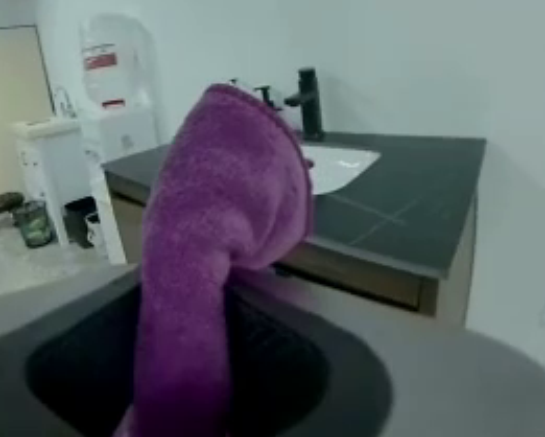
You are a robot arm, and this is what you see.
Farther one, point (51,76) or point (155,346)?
Point (51,76).
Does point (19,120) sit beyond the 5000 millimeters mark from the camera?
No.
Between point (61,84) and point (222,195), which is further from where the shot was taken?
Point (61,84).
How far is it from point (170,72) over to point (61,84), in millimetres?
1639 millimeters.
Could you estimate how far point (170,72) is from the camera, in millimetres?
1152 millimeters.
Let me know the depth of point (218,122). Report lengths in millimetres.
101 millimeters.
